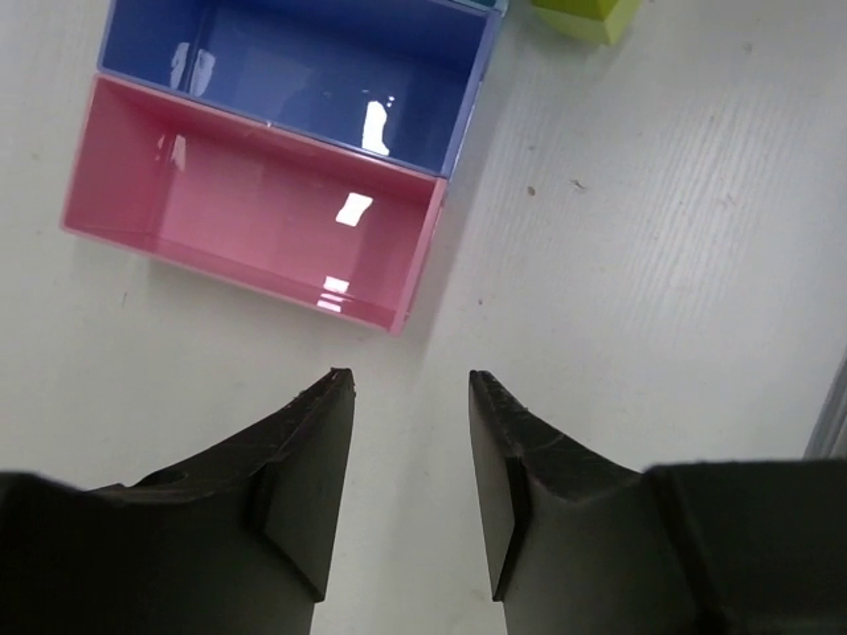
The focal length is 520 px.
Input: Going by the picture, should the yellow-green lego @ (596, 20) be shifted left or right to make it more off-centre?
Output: right
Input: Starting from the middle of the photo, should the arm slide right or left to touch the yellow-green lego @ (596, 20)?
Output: right
